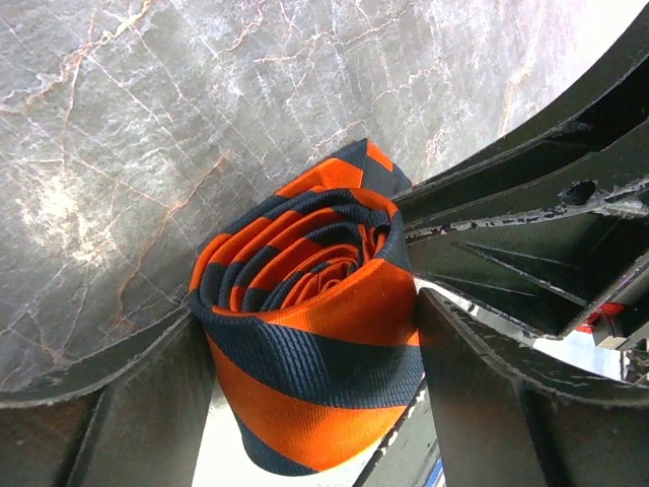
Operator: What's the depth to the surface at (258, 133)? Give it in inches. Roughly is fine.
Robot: The camera is 6 inches from the surface at (258, 133).
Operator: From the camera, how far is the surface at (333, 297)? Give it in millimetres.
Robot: About 109 millimetres from the camera.
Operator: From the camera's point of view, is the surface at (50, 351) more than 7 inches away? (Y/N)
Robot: N.
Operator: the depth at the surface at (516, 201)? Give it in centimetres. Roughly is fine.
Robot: Its depth is about 14 centimetres.
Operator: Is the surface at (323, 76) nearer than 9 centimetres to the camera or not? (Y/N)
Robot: N.
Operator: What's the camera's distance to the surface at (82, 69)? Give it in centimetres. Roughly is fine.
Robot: The surface at (82, 69) sits about 12 centimetres away.
